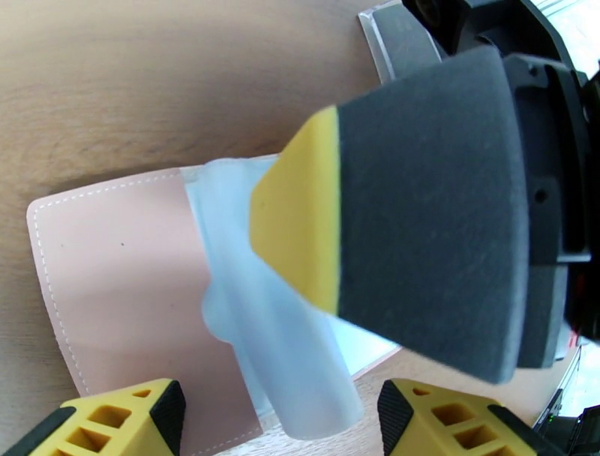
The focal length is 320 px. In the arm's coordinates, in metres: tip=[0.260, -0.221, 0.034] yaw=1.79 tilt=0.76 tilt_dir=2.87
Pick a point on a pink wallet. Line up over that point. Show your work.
Pink wallet: at (117, 247)
Spot straight below the gripper: (269, 375)
Gap right in the picture ≈ -0.056 m
Gap up in the picture ≈ 0.045 m
Picture right, in the arm's axes = (cos(yaw), sin(yaw)) = (cos(1.79), sin(1.79)) = (-0.217, 0.976)
Picture up, in the arm's axes = (-sin(yaw), cos(yaw)) = (-0.976, -0.217)
Move = gap right · picture right + gap up · picture up = -0.056 · (-0.217, 0.976) + 0.045 · (-0.976, -0.217) = (-0.032, -0.064) m
New position = tip + move = (0.260, -0.221) + (-0.032, -0.064) = (0.228, -0.285) m
Length of the move = √((-0.032)² + (-0.064)²) = 0.072 m
Lined up to begin with (within 0.02 m)? 0.072 ≥ 0.02, so no
